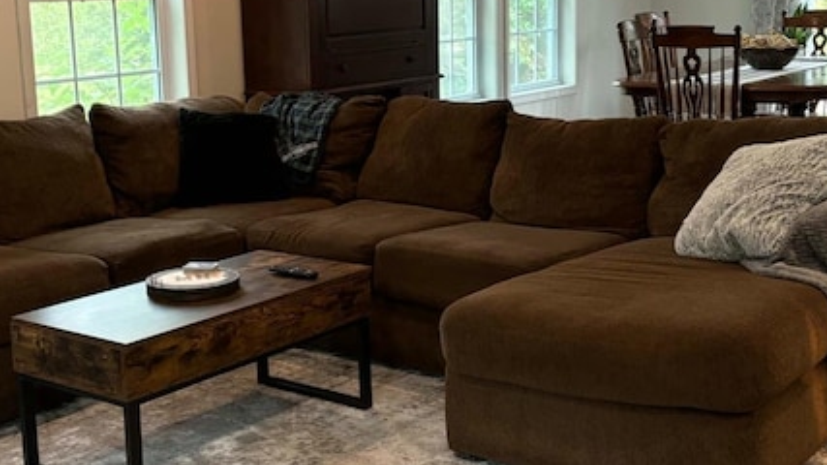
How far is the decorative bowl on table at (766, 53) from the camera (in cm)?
606.6
